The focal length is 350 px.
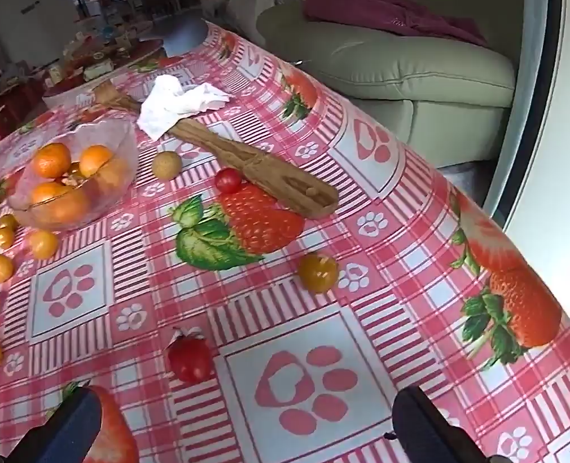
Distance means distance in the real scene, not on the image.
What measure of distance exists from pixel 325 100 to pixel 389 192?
10.2 centimetres

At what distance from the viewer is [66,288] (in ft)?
0.687

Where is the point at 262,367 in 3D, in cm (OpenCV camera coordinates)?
(-1.0, 6.6, 15.9)

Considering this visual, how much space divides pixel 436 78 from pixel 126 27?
187.6cm

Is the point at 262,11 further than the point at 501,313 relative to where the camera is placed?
Yes

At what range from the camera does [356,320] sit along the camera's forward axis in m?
0.172

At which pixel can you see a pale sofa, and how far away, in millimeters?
(395, 70), 595 millimeters

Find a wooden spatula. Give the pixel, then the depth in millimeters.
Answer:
[254,161], 266 millimeters

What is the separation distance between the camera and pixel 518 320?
13.6 centimetres

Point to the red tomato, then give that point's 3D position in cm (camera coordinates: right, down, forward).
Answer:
(189,358), at (-4.4, 5.9, 15.0)

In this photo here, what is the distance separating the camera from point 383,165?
0.222 meters

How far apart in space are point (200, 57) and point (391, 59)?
355 mm

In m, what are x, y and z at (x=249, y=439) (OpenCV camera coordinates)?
(-0.014, 0.092, 0.134)

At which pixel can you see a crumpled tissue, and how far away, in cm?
(178, 104), 32.9 cm

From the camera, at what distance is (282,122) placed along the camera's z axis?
31.3 centimetres

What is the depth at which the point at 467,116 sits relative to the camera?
2.283 feet

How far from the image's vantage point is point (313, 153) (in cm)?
27.1

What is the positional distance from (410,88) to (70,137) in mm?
581

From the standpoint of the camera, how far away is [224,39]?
48.5 centimetres

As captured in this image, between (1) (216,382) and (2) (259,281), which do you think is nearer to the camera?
(1) (216,382)

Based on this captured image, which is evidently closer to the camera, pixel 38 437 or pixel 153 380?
pixel 38 437
